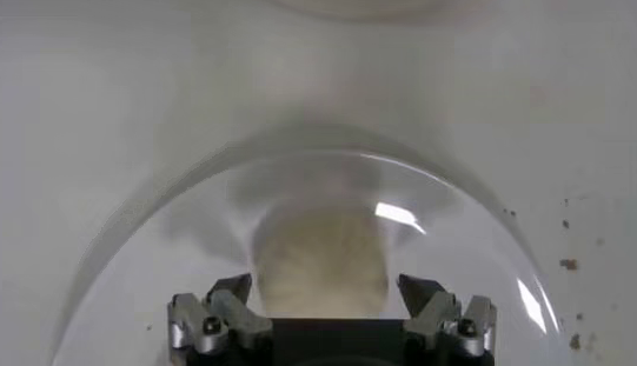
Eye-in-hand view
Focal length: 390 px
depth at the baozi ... 24.2 centimeters
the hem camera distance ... not in the image
